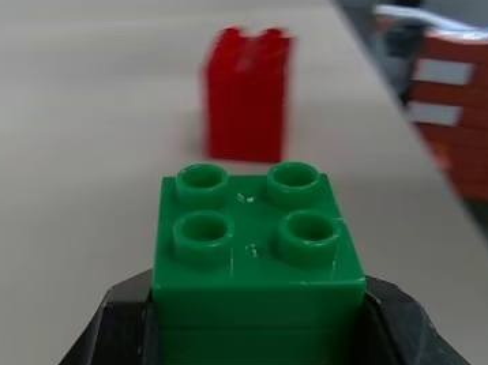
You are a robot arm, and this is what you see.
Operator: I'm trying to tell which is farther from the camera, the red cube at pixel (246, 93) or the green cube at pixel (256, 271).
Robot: The red cube.
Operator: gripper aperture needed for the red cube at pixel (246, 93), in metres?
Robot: 0.029 metres.
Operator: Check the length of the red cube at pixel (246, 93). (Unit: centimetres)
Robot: 4.6 centimetres.
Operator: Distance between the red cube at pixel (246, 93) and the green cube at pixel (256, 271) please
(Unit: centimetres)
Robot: 12.7 centimetres.
